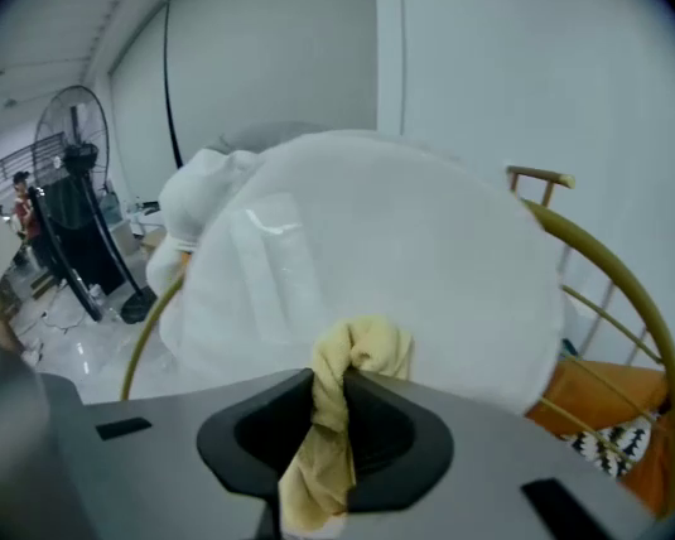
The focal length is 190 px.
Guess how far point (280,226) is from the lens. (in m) 0.132 m
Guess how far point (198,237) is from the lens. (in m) 0.354 m
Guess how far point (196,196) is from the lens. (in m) 0.277 m
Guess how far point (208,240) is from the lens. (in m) 0.145 m
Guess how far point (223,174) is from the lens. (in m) 0.257 m
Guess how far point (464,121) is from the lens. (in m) 0.504 m
